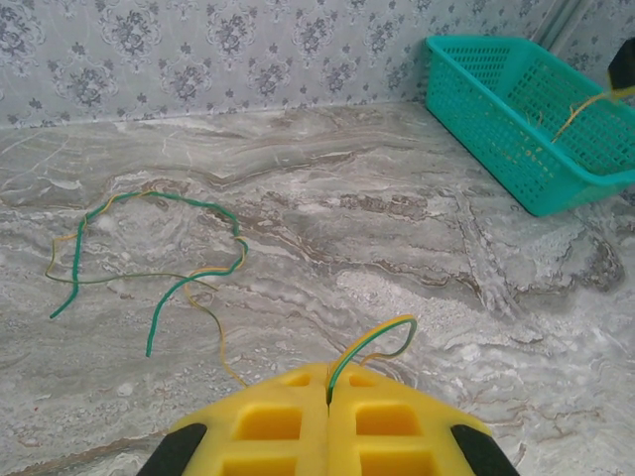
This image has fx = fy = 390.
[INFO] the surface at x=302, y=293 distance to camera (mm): 381
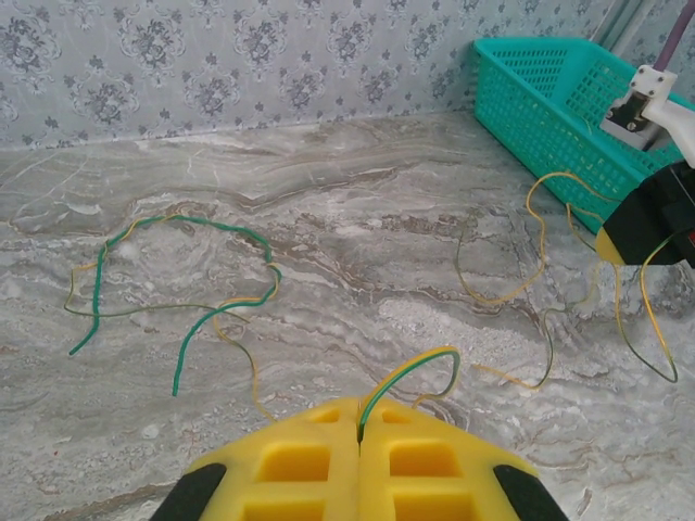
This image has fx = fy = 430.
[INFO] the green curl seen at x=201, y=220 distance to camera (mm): 425
